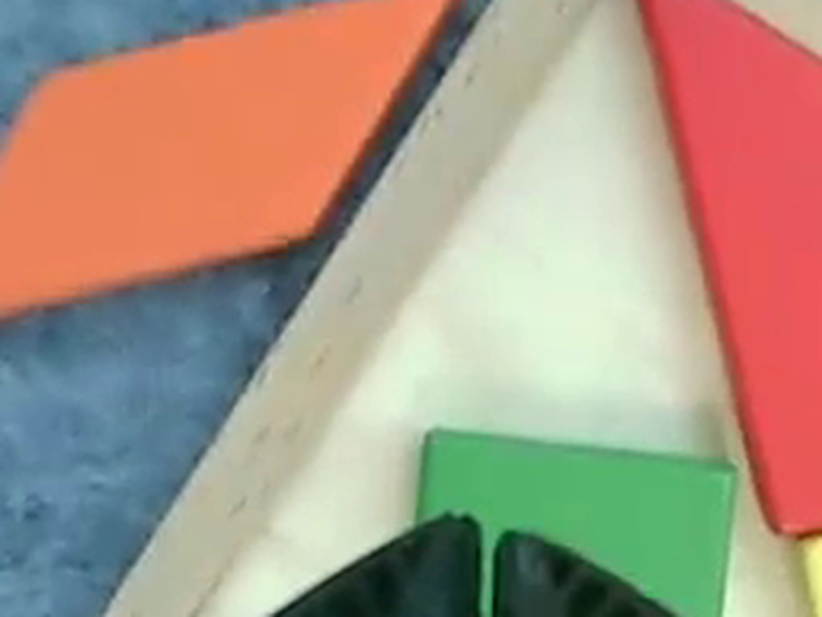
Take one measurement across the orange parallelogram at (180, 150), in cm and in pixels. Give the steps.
True size ≈ 2.6 cm
Edge pixels: (154, 47), (210, 267)
Apparent size = √((210 - 154)² + (267 - 47)²) = 227 px
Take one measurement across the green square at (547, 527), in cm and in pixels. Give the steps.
True size ≈ 3.5 cm
Edge pixels: (417, 512), (728, 550)
Apparent size = √((728 - 417)² + (550 - 512)²) = 313 px
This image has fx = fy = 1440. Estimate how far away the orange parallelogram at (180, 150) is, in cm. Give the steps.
Depth = focal length · true size / apparent size = 1440 · 2.6 / 227 = 16.5 cm
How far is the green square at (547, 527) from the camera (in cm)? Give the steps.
Depth = focal length · true size / apparent size = 1440 · 3.5 / 313 = 16.1 cm
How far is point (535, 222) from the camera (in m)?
0.17
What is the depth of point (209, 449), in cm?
17.0
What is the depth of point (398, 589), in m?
0.11
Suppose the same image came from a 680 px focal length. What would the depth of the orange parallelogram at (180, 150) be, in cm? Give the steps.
Depth = focal length · true size / apparent size = 680 · 2.6 / 227 = 7.8 cm
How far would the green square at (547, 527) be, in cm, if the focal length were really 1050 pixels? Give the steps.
Depth = focal length · true size / apparent size = 1050 · 3.5 / 313 = 11.7 cm
